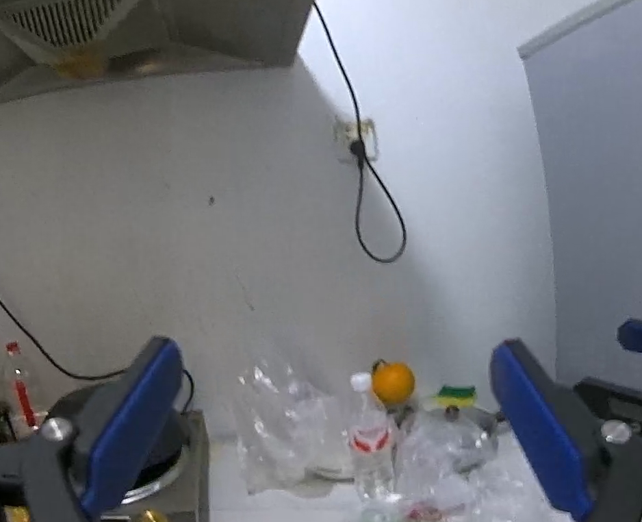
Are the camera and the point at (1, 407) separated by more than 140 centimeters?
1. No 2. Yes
1. No
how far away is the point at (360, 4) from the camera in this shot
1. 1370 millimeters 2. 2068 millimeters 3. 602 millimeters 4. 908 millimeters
4. 908 millimeters
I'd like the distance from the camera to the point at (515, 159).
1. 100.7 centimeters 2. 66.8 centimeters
1. 100.7 centimeters
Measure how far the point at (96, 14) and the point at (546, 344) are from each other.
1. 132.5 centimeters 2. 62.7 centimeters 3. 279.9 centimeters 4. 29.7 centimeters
1. 132.5 centimeters
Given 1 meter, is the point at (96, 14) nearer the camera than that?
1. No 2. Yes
2. Yes
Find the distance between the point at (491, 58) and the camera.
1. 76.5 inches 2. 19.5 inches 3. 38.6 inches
3. 38.6 inches
